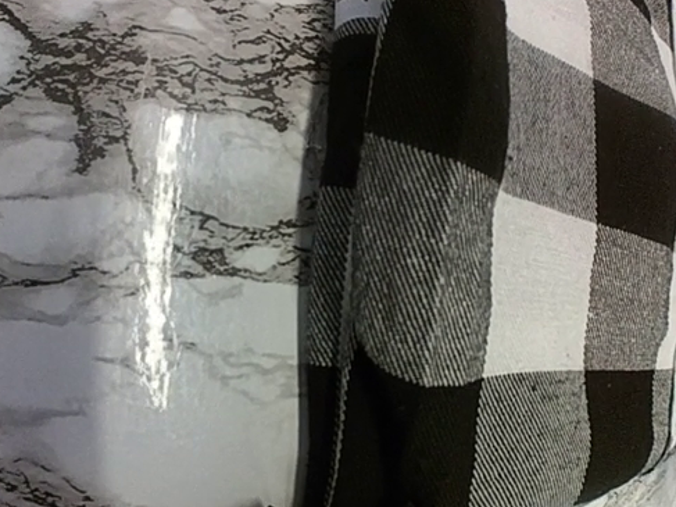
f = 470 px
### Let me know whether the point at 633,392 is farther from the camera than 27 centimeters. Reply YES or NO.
NO

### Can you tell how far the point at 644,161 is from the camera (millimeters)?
Approximately 119 millimeters

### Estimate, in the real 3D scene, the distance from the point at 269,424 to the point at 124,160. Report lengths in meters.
Approximately 0.061 meters

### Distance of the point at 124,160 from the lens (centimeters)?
Approximately 8.2 centimeters

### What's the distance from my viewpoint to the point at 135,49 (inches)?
Approximately 3.3 inches

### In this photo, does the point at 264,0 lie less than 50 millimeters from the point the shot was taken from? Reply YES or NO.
NO

